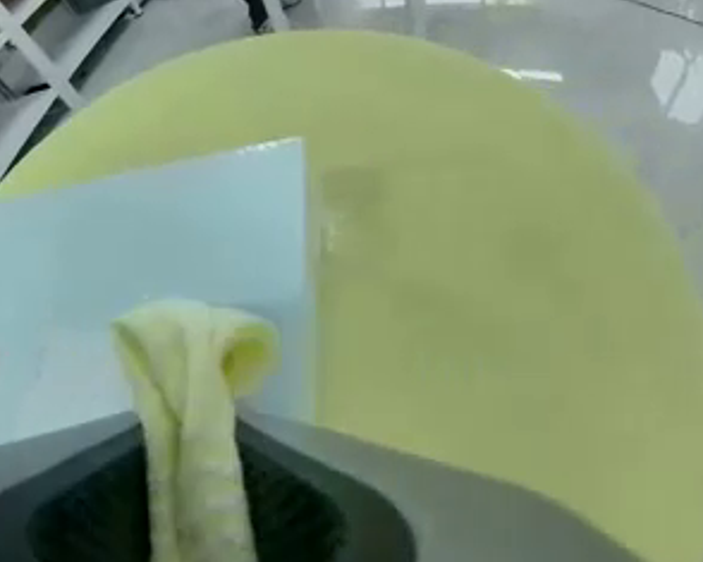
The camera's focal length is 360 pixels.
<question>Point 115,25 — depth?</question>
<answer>5.8 ft.</answer>
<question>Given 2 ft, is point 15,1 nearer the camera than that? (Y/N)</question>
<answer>N.</answer>
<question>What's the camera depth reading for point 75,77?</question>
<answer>5.1 ft.</answer>
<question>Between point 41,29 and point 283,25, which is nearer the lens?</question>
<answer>Point 283,25.</answer>
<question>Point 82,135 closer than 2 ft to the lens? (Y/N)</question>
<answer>Y.</answer>
